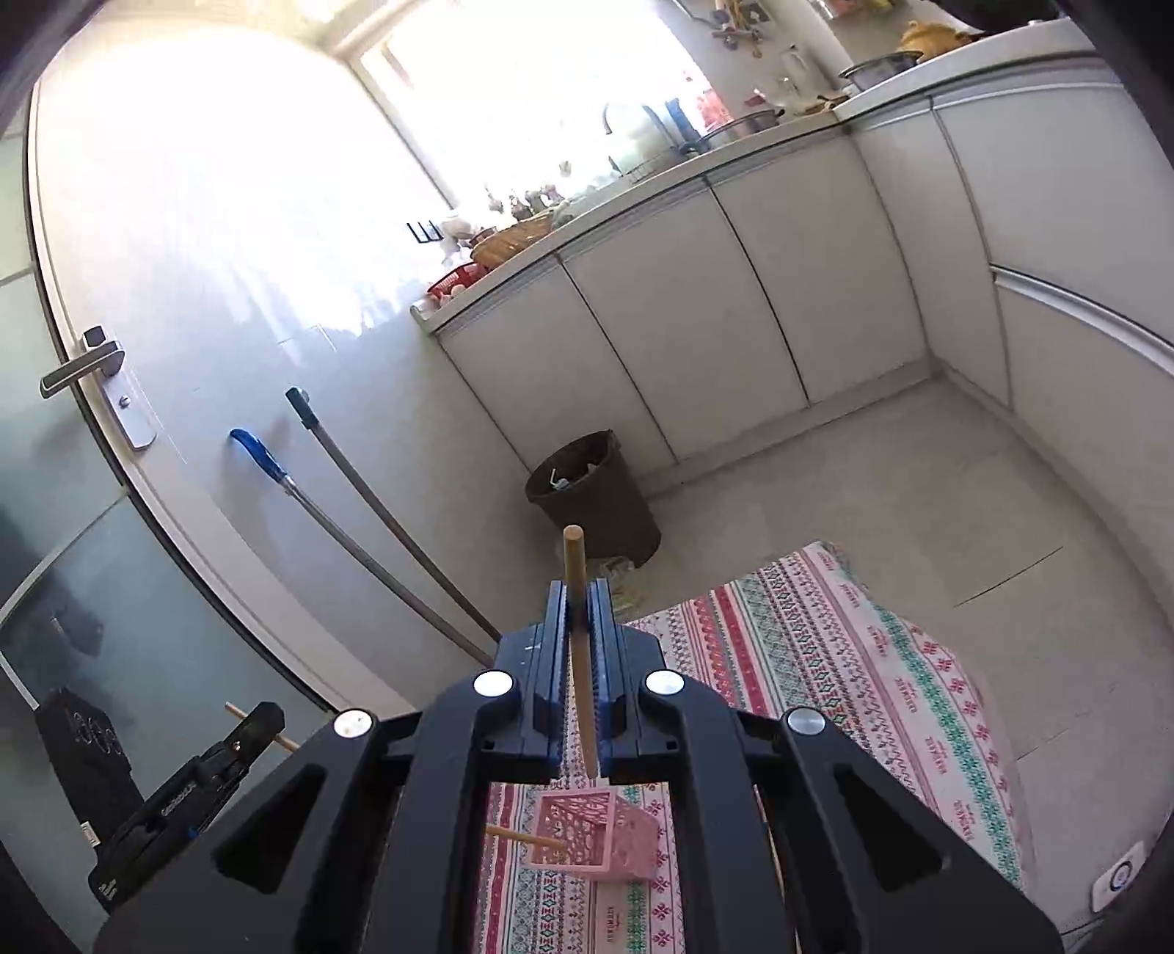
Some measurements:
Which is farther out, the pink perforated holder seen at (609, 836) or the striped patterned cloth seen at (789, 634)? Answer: the striped patterned cloth
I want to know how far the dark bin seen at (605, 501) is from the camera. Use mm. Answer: 1024 millimeters
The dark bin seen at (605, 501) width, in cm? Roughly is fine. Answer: 21 centimeters
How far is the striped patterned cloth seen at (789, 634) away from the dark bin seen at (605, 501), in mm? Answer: 624 millimeters
